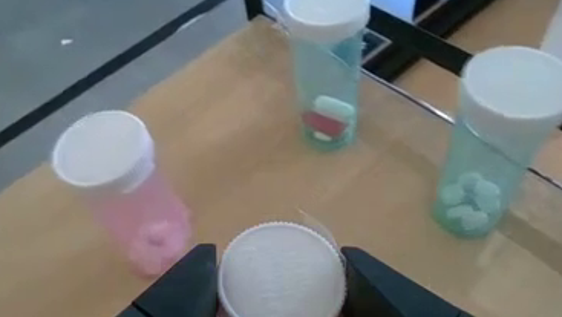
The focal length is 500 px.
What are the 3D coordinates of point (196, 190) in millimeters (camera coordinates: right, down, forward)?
(-34, 13, 195)

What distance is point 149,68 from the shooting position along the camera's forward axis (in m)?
1.792

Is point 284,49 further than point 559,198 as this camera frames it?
Yes

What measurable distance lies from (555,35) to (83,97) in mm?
1602

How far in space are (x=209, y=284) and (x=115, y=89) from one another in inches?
69.63

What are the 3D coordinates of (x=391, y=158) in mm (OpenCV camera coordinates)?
(43, 0, 199)

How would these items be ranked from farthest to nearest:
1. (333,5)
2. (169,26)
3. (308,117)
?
(169,26) > (308,117) > (333,5)

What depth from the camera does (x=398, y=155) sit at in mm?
200

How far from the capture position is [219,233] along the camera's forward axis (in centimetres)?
18.2

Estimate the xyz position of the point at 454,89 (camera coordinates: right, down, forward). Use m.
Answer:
(0.139, -0.055, 0.417)

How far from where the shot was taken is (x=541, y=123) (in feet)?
0.432

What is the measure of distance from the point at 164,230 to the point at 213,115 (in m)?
0.075

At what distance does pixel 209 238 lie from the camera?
181 millimetres

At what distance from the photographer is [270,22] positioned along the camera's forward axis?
0.831 ft

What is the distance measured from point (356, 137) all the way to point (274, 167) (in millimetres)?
36

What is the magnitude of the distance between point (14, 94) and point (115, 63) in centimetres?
38.7

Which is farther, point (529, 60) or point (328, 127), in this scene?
point (328, 127)

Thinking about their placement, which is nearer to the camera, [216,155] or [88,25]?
[216,155]

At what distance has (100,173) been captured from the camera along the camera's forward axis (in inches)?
5.09

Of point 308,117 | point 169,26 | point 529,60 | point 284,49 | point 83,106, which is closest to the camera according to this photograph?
point 529,60

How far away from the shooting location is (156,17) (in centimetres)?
197.2

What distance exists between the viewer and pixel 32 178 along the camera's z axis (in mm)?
205

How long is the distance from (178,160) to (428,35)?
10.8 centimetres
